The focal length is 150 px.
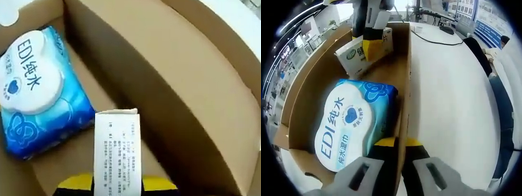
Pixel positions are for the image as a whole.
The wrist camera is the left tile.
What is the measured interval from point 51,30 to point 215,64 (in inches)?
7.86

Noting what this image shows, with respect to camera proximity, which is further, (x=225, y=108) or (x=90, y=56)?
(x=90, y=56)

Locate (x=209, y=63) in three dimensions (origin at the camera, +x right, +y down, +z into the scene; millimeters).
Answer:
(83, -37, 141)

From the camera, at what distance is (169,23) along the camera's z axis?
159 mm

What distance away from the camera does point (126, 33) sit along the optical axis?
0.111 m

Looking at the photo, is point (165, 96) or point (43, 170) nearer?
point (165, 96)

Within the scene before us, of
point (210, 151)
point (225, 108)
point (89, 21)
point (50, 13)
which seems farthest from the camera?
point (50, 13)

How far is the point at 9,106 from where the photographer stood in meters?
0.105

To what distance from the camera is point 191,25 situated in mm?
185

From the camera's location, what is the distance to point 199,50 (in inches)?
5.85

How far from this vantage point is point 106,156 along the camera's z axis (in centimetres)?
8.8

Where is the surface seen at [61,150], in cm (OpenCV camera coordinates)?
(-7.8, 6.0, 15.1)

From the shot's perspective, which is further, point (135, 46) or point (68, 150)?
point (68, 150)

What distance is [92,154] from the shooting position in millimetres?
153

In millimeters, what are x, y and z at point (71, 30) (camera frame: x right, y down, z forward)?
(-81, -99, 191)

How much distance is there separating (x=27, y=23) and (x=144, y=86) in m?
0.165

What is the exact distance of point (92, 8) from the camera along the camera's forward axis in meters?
0.121

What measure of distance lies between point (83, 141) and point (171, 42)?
0.138 meters

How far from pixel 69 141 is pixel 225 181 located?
0.160m

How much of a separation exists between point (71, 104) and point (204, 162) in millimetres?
119

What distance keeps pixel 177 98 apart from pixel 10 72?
0.514ft

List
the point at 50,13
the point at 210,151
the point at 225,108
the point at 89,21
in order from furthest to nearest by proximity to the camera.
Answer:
the point at 50,13, the point at 89,21, the point at 225,108, the point at 210,151

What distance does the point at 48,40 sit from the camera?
0.144 metres
